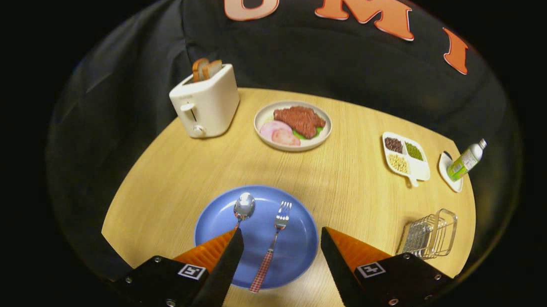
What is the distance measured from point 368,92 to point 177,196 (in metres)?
0.725

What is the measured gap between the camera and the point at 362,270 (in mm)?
56

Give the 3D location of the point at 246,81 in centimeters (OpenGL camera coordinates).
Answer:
(-13.5, 40.3, -72.5)

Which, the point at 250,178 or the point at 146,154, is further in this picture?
the point at 146,154

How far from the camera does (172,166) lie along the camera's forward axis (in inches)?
14.44

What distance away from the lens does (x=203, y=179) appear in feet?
1.095

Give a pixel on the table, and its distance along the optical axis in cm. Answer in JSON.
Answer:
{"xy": [353, 179], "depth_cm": 31.0}

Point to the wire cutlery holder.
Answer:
(430, 234)

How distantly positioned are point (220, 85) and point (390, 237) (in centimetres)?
52.6

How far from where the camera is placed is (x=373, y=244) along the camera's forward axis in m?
0.203

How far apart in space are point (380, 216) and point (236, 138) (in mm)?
394

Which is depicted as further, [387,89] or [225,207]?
[387,89]

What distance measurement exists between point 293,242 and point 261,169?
0.182 m

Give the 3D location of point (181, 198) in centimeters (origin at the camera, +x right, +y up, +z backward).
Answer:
(-20.1, -10.6, -30.0)

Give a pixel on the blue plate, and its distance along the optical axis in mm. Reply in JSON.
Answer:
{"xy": [298, 248], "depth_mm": 212}

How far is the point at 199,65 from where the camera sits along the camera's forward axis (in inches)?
13.35

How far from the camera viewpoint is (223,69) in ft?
1.275

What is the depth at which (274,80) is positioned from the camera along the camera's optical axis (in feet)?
2.180

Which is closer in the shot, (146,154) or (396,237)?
(396,237)

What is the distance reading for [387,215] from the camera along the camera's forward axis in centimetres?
23.9
